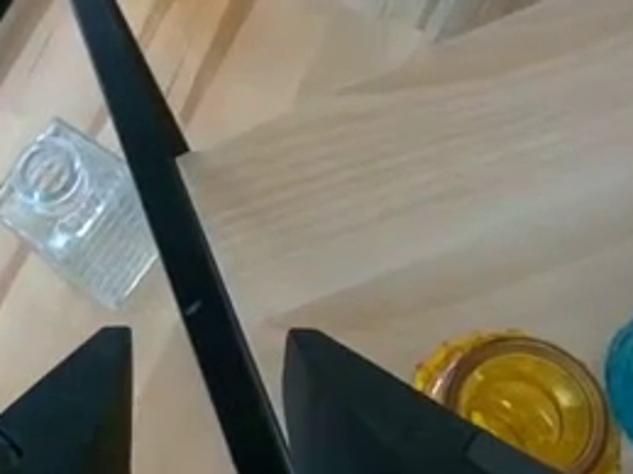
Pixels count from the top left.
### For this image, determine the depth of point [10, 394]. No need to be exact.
361 mm

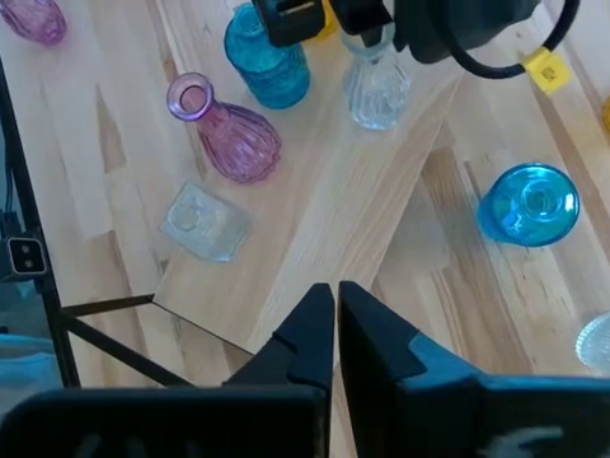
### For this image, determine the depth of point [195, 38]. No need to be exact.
493 mm

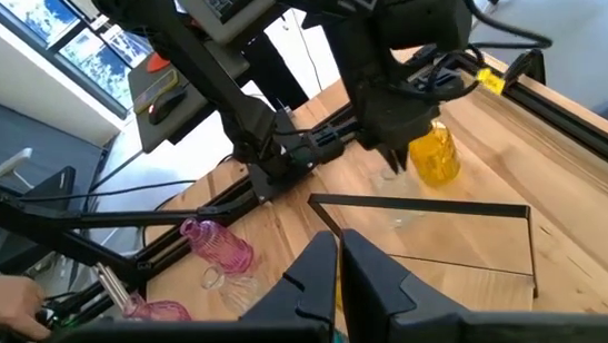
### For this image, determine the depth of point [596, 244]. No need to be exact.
386 mm

